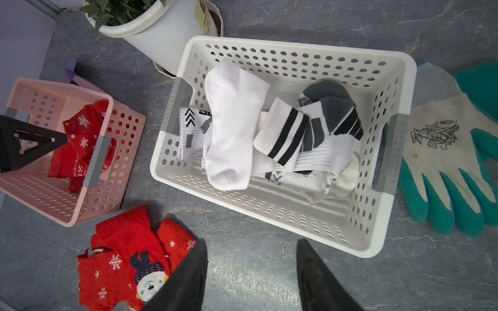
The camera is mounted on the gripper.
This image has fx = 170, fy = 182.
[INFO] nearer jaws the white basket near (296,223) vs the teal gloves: the white basket
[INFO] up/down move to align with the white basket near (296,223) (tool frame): 7.3 cm down
